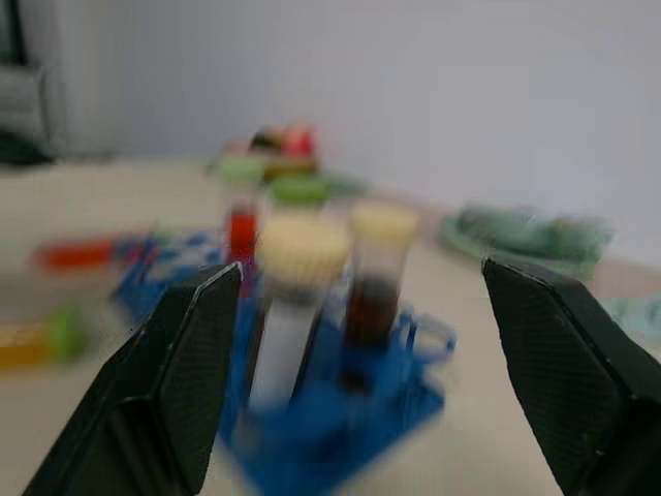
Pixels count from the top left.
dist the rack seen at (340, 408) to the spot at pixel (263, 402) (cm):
3.1
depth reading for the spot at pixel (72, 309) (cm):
29.6
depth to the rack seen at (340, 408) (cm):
16.6
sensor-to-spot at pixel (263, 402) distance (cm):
16.5
